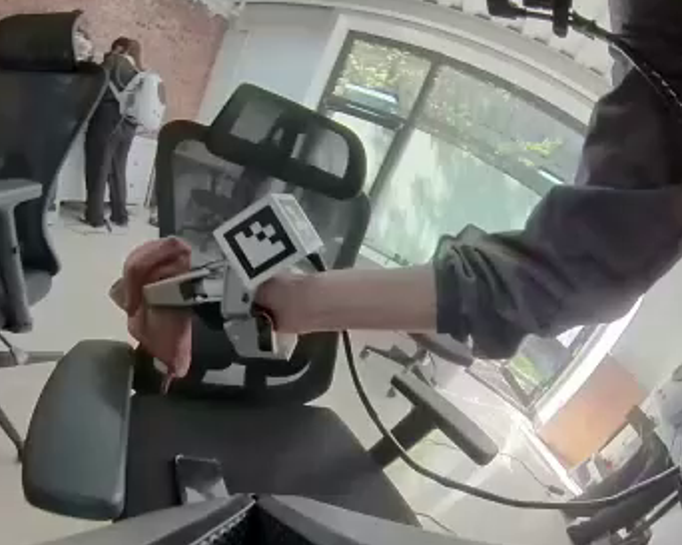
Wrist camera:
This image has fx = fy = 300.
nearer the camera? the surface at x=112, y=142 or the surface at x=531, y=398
It looks like the surface at x=112, y=142 is nearer.

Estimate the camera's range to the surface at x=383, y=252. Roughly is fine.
Somewhere near 3.2 m.

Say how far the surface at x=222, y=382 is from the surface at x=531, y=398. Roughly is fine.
Roughly 3.6 m in a straight line.

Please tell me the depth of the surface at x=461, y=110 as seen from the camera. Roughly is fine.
The camera is 3.0 m from the surface at x=461, y=110.

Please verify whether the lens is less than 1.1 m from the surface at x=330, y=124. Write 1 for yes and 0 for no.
1

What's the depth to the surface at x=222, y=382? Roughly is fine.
That's 0.6 m.

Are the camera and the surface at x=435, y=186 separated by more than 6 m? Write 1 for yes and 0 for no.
0

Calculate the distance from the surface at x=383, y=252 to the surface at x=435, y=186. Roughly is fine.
It comes to 0.8 m.

